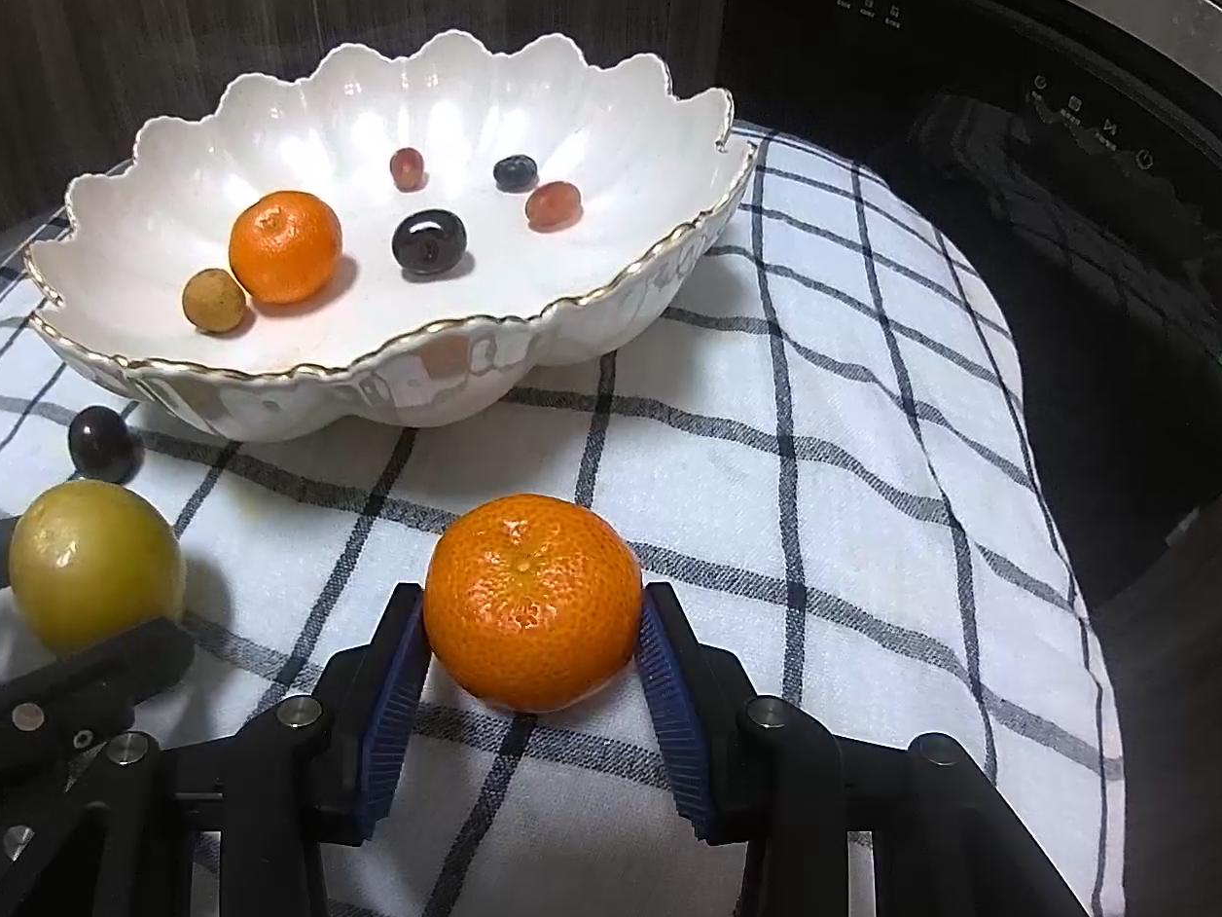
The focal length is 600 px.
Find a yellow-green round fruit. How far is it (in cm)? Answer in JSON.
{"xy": [93, 558], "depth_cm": 10.2}
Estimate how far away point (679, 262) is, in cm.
14.1
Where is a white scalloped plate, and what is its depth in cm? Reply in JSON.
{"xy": [390, 348], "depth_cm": 11.2}
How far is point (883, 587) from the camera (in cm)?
14.0
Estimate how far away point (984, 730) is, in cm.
10.7
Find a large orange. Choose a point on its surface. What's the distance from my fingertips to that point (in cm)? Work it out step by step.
Where the fingertips would meet: at (537, 603), depth ≈ 12.9 cm
Large orange: at (531, 610), depth ≈ 10.1 cm
Ahead = object depth − fingertip depth = 10.1 − 12.9 = -2.8 cm
Right of the fingertips ≈ -0.1 cm
Down from the fingertips ≈ -0.6 cm
Distance = √(ahead² + right² + down²) = √((-2.8)² + (-0.1)² + (-0.6)²) = 2.9 cm
